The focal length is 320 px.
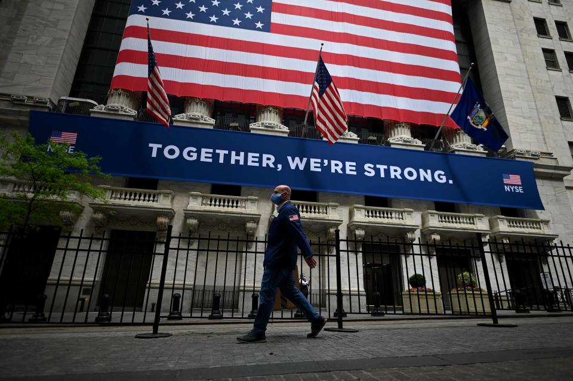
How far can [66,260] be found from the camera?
1611 centimetres

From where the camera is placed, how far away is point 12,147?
44.4 feet

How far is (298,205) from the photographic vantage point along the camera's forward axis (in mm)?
18234

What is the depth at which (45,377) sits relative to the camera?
8.19 ft

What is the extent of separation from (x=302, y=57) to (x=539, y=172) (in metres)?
18.4

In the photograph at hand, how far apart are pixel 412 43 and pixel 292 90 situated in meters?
9.84

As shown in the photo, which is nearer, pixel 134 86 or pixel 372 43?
pixel 134 86

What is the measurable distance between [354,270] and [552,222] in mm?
14483

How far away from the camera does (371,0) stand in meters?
23.5

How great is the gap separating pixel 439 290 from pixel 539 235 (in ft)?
24.5

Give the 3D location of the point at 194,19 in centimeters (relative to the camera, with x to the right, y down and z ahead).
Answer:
(-594, -1111, 2044)

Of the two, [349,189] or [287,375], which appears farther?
[349,189]

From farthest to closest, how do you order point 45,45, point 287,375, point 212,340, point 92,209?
point 45,45 → point 92,209 → point 212,340 → point 287,375

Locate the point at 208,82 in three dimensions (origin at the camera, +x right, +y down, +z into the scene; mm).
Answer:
(-4703, -6473, 18891)

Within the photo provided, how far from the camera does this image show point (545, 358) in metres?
3.09

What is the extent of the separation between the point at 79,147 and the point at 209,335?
623 inches

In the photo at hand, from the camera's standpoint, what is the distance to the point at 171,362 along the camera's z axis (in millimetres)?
3080

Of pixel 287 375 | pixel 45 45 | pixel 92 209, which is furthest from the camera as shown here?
pixel 45 45

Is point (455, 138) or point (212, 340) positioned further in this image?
point (455, 138)

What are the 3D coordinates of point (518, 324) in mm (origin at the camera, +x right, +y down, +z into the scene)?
(5318, 3058, 7211)

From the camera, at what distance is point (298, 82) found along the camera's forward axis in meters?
19.6

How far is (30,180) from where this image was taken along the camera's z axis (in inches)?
526

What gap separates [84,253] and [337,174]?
14.4 metres
